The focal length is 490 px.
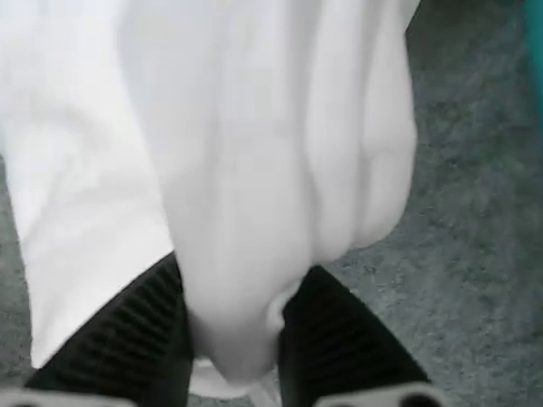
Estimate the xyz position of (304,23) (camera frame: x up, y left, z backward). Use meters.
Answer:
(0.041, -0.008, -0.111)

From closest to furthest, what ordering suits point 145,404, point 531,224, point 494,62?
1. point 145,404
2. point 494,62
3. point 531,224

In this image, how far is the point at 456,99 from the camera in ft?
0.594

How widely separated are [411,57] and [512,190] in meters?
0.067

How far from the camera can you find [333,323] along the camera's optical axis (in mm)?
101

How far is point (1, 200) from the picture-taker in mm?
215

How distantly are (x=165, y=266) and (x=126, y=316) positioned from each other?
19 millimetres

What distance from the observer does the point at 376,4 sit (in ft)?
0.364

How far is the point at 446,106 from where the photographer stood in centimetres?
18.2

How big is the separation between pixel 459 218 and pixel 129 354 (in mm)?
153

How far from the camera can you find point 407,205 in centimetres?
20.1

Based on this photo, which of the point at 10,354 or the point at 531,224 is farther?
the point at 10,354

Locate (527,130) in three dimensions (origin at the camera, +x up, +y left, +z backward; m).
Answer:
(0.027, -0.095, -0.184)

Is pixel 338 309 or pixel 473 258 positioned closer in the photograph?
pixel 338 309

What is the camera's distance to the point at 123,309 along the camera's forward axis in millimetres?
100

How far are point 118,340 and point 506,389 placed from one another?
0.693 feet

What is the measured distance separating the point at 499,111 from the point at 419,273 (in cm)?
7.5

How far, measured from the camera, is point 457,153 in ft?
0.623

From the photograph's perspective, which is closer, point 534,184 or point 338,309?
point 338,309

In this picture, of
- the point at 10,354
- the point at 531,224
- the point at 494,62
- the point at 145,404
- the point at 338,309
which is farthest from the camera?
the point at 10,354

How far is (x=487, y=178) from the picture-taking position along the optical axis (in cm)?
19.3

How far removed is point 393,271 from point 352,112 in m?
0.115

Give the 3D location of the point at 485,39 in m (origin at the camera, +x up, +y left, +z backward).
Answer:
(0.058, -0.075, -0.171)
